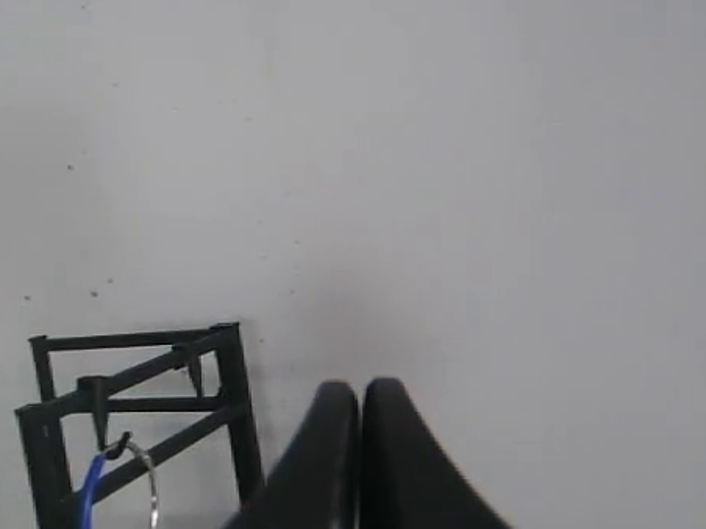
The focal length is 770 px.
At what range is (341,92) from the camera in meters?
0.701

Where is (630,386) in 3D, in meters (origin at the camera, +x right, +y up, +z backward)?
(0.231, -0.101, -0.647)

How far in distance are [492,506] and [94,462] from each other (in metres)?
0.373

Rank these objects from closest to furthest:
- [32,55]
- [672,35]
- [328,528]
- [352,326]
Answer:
1. [328,528]
2. [672,35]
3. [352,326]
4. [32,55]

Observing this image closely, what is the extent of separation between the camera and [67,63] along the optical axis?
81.0cm

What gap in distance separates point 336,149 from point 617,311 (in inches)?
11.27

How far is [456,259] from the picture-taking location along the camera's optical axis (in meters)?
0.686

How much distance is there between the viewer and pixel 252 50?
72.8cm

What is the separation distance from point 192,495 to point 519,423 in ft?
1.230

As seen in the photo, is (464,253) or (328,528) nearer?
(328,528)

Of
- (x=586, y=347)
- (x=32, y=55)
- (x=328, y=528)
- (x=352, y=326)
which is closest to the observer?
(x=328, y=528)

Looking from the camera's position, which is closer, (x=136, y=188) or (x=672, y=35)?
(x=672, y=35)

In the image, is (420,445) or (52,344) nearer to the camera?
(420,445)

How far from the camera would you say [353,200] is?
0.714 m

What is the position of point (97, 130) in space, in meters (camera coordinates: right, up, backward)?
(-0.268, 0.141, -0.811)

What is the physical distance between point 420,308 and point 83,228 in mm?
385

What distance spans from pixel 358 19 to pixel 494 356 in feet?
1.067

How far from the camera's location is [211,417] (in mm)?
598

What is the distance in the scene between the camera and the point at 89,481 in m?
0.491

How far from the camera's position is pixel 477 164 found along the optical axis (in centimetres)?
66.4

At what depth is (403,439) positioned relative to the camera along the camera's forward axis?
0.097m

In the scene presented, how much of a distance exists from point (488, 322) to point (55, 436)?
36.7 cm

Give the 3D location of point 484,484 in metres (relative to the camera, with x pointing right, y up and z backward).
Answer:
(0.120, -0.200, -0.712)
